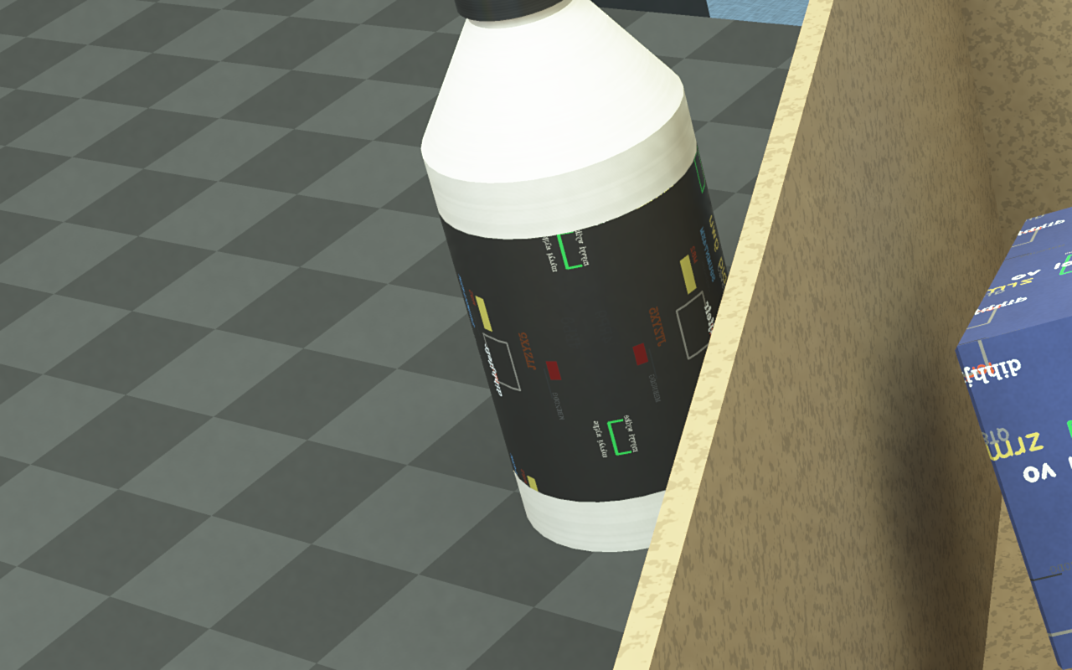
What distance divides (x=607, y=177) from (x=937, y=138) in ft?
0.247

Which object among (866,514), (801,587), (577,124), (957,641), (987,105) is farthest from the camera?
(987,105)

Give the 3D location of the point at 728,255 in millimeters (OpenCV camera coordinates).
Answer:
(56, -23, 793)

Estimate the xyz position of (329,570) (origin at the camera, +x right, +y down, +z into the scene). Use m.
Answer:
(-0.053, 0.060, 0.697)

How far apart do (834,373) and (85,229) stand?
0.496 m

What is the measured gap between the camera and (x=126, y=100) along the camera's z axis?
1012 mm

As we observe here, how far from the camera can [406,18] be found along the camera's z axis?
40.01 inches

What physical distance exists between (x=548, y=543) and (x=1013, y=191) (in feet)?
0.482

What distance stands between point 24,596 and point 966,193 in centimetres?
27.0

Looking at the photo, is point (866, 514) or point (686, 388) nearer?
point (866, 514)

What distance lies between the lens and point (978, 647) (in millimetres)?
590

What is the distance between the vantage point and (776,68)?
89.8 centimetres

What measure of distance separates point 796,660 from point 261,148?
0.554 m

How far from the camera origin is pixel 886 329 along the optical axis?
0.521 m

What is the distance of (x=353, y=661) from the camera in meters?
0.659

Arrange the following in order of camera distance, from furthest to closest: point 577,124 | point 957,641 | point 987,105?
point 987,105 → point 577,124 → point 957,641

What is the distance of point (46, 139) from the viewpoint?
0.998 m

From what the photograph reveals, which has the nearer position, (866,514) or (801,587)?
(801,587)

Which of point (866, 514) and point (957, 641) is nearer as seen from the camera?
point (866, 514)

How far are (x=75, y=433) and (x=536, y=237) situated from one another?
0.716 feet

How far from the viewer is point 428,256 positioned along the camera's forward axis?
83.9cm

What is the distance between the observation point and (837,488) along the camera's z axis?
46.1 cm

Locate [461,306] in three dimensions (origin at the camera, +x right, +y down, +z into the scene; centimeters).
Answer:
(-2.2, -0.8, 80.5)
